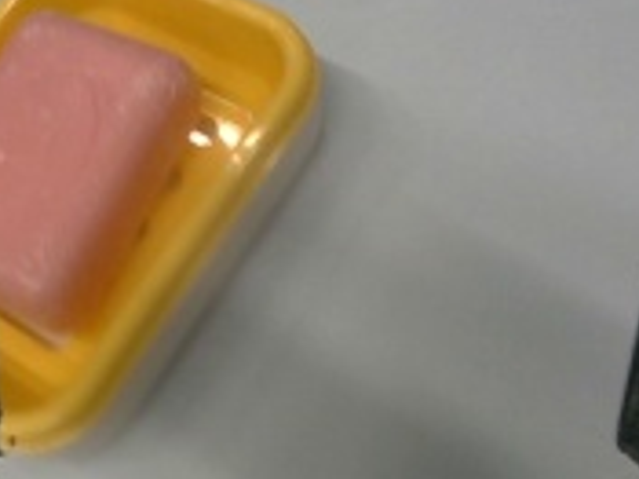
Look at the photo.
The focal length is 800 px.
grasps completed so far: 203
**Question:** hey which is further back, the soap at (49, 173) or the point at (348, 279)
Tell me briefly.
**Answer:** I'd go with the point at (348, 279).

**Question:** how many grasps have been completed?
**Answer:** 203 grasps

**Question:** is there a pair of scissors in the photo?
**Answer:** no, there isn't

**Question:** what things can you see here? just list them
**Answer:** a pink soap bar, a yellow dish, a grey surface, something dark at the edge

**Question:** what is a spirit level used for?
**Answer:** it's used to check whether a surface is perfectly horizontal or vertical.

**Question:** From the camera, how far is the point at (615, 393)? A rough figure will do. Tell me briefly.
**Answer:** Somewhere near 21 cm.

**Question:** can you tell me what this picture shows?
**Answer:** a pink bar sits in a yellow dish on a plain grey surface, with a bit of something dark at the right edge.

